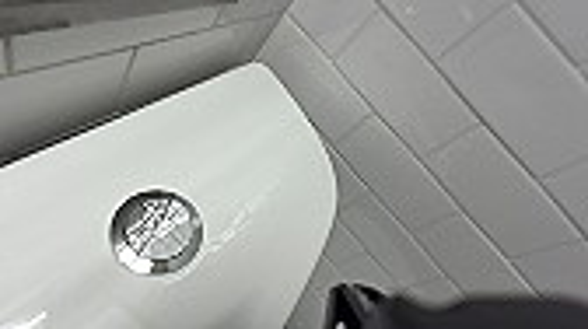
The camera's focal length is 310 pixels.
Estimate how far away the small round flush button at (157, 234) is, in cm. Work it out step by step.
Real span ≈ 5.8 cm
Edge pixels: (157, 190), (157, 274)
Span in the image = 274 - 190 = 84 px
Depth = focal length * real span / span in the image = 310 * 5.8 / 84 = 21.4 cm
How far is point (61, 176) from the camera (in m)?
0.199
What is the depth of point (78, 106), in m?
0.241
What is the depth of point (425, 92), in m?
0.327
